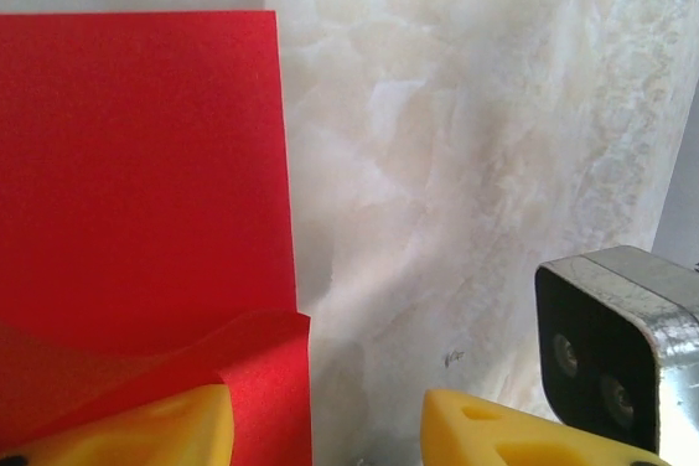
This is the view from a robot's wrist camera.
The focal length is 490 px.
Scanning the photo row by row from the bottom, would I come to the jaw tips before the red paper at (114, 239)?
Yes.
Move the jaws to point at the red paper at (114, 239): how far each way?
3.1 centimetres left; 4.0 centimetres up.
